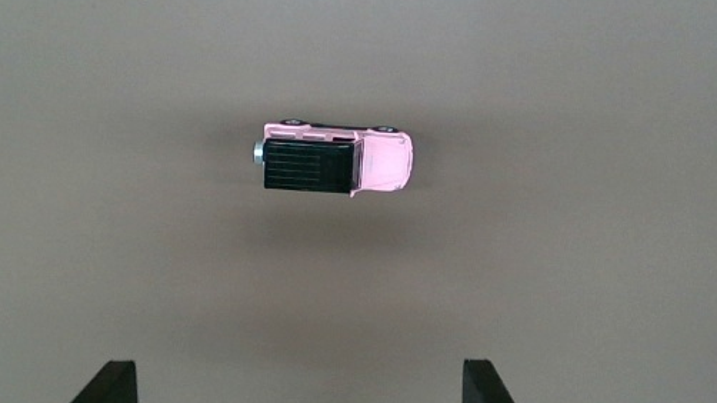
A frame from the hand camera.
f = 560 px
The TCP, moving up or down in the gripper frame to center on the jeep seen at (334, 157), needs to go 4.3 cm up.
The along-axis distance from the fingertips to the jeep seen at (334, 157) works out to 25.2 cm.
